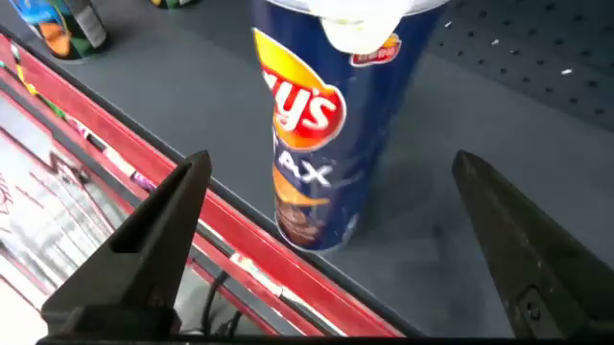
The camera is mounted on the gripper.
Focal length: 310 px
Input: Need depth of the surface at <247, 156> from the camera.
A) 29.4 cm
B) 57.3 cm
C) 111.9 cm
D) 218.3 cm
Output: A
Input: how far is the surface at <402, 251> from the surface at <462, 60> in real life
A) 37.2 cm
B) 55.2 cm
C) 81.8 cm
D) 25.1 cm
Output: D
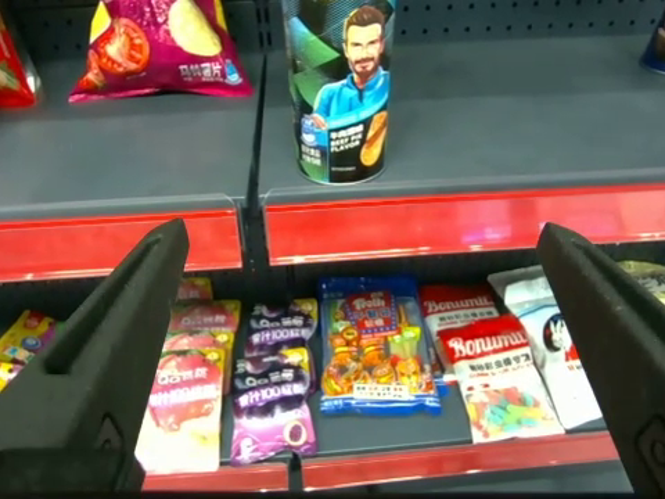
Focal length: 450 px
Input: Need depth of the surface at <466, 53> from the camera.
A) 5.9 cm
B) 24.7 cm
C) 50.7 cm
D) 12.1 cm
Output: C
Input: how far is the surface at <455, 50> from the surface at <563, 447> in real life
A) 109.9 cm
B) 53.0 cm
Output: B
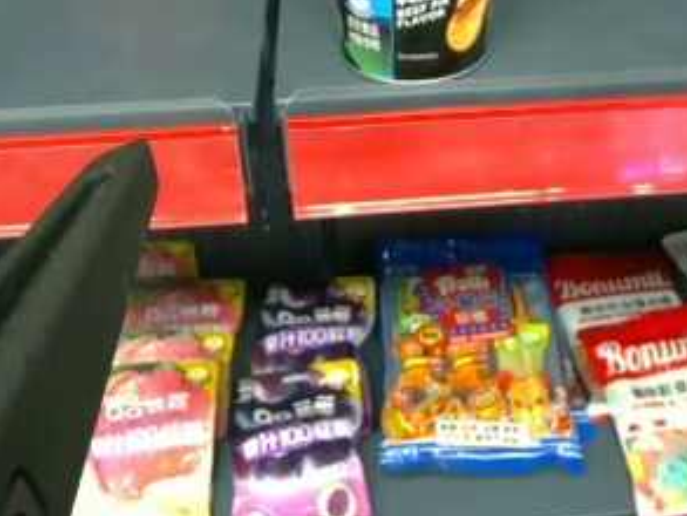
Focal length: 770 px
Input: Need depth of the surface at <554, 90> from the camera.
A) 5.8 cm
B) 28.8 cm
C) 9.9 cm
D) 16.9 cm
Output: B
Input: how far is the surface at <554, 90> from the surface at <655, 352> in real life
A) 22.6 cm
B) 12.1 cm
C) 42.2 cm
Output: C
